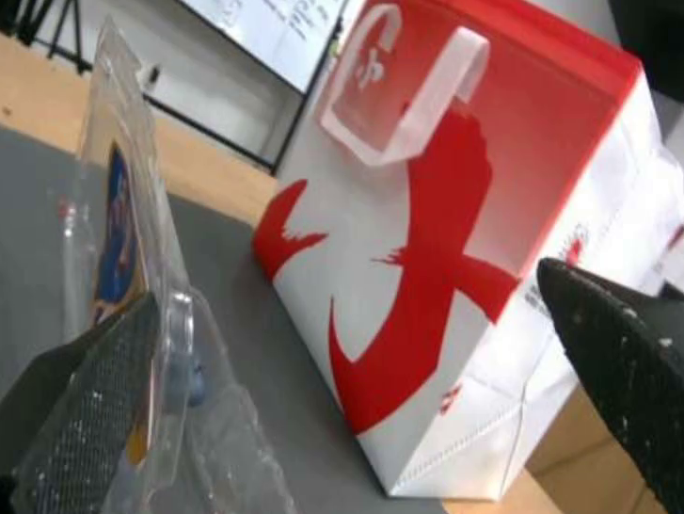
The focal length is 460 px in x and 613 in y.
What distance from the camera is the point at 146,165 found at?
0.485 ft

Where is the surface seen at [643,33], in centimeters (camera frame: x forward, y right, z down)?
(474.3, 298.4, -167.0)

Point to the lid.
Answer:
(122,219)

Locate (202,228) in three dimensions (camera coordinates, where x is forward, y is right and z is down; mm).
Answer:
(503, -156, -24)

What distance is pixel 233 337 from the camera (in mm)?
380

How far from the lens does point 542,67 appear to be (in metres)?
0.323

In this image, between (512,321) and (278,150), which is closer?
(512,321)

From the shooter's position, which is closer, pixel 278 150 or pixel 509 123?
pixel 509 123

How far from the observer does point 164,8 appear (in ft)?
8.890

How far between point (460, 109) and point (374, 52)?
0.116 m

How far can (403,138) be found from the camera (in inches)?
13.25

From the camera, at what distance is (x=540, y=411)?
0.418m

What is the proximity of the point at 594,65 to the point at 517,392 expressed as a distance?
189mm

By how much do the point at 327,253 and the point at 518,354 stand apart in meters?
0.177

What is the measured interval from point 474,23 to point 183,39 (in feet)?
9.524

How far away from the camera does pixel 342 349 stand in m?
0.408

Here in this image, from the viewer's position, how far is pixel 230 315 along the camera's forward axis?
402 millimetres

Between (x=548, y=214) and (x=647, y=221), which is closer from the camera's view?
(x=548, y=214)
